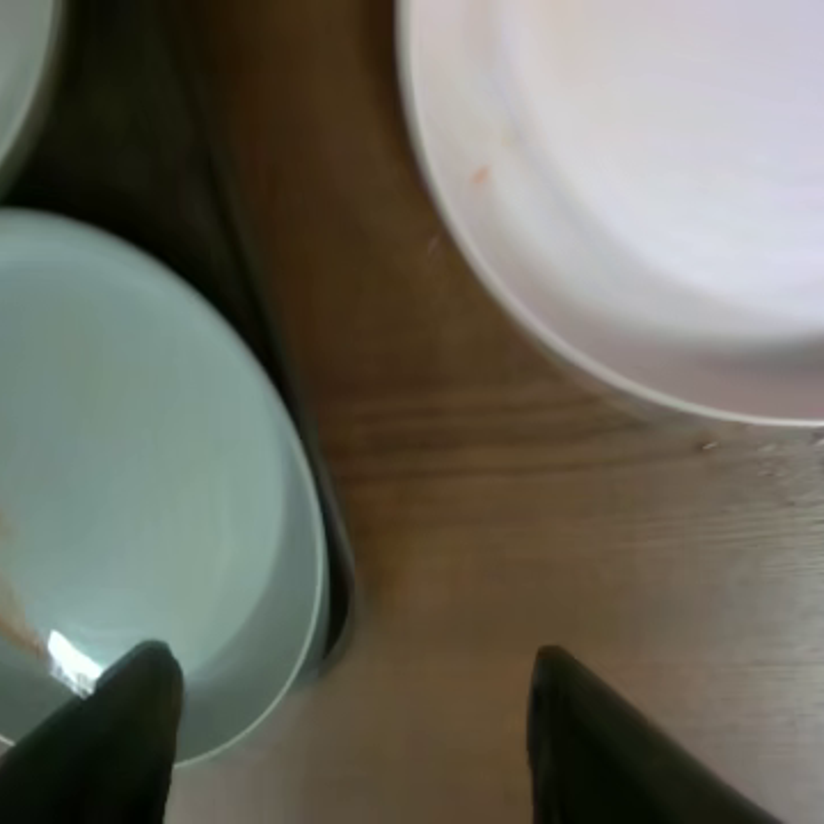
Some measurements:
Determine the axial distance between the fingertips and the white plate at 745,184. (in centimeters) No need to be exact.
11 centimeters
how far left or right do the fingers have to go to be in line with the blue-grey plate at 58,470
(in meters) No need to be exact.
Left: 0.10 meters
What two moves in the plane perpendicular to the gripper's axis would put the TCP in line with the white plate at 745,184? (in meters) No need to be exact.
Right: 0.09 meters, up: 0.05 meters
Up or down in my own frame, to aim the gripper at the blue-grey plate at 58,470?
Down
